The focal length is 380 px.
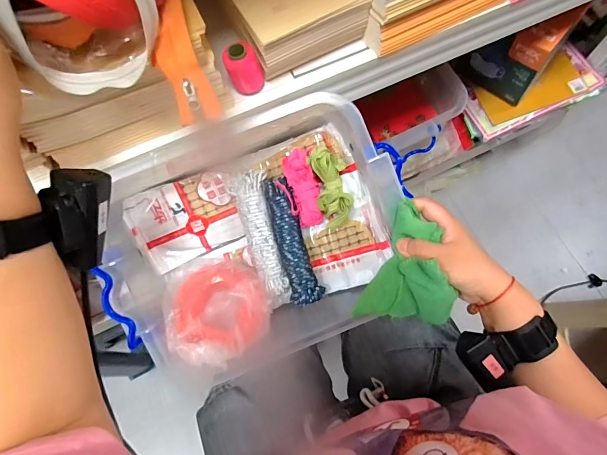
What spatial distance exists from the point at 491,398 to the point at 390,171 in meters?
0.231

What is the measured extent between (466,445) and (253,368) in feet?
1.076

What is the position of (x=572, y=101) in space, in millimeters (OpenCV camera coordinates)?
(570, -266, 755)

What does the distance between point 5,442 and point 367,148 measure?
1.175 feet

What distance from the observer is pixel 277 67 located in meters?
0.436

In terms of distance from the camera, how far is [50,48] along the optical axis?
331 millimetres

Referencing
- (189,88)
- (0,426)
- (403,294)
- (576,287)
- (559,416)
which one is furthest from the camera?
(576,287)

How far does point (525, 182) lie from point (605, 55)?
38.9 centimetres

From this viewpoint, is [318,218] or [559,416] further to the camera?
[318,218]

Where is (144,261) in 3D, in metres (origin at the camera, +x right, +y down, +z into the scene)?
(-0.184, 0.040, 0.456)

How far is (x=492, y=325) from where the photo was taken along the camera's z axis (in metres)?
0.383

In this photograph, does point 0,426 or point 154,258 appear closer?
point 0,426

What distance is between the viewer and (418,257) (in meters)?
0.378

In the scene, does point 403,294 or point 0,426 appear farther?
point 403,294

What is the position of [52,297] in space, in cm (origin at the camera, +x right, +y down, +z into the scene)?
(-16.2, 4.6, 25.9)

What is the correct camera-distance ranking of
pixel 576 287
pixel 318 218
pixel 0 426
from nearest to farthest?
pixel 0 426
pixel 318 218
pixel 576 287

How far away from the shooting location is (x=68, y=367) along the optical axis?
0.262 m

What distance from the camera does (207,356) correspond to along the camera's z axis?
417mm

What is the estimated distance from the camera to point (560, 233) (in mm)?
974

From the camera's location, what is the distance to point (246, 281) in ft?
1.487

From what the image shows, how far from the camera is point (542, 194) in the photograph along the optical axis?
1.013 m

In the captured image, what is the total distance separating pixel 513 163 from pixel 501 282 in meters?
0.804

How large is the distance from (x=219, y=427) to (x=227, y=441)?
20mm
